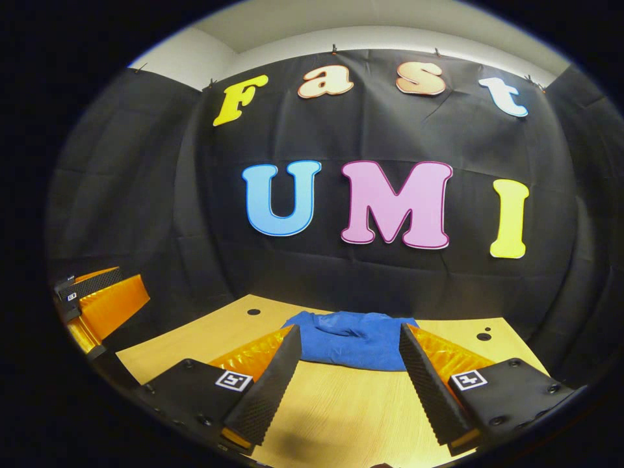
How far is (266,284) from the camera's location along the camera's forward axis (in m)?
0.833

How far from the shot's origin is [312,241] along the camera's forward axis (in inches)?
28.34

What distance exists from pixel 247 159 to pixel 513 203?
1002 mm

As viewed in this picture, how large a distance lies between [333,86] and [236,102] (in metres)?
0.441

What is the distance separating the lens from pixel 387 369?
371 mm

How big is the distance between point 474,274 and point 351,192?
52.7 centimetres

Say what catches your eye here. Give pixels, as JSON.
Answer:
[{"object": "table", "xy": [348, 416]}]

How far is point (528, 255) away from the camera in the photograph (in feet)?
1.431

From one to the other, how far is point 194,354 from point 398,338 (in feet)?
1.955

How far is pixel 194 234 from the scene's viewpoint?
0.784m

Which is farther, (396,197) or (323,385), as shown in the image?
(396,197)

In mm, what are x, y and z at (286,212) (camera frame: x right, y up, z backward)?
(-90, 87, -734)

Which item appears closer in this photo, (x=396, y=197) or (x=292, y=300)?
(x=396, y=197)

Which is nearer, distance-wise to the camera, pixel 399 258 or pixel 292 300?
pixel 399 258

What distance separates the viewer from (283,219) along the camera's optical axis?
737 millimetres

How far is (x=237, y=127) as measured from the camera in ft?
2.469

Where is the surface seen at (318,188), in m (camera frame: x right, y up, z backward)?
(0.020, 0.173, -0.679)

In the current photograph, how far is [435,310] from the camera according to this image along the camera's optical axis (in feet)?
1.980
